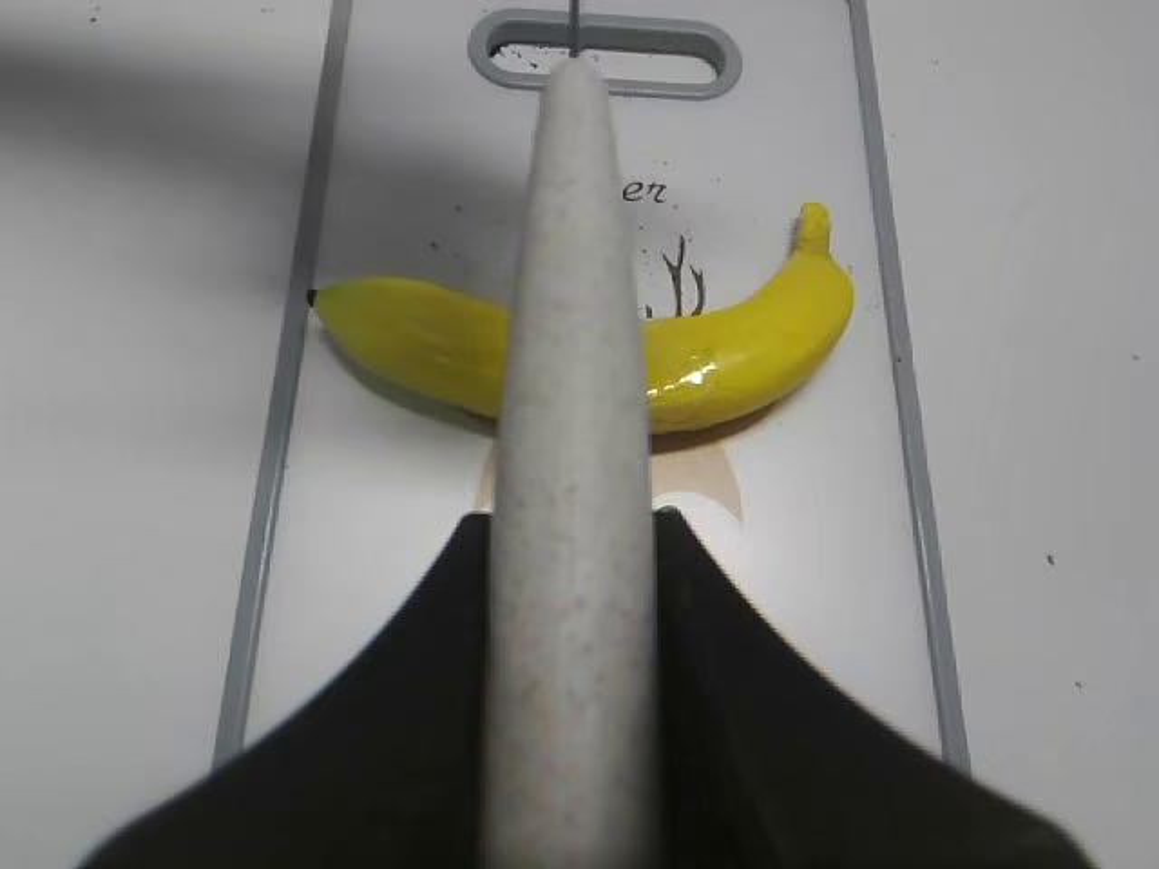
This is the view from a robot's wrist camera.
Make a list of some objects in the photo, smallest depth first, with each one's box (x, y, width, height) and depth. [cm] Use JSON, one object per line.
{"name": "yellow banana", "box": [313, 203, 540, 230], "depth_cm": 28.1}
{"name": "white cutting board", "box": [248, 0, 690, 751], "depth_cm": 29.5}

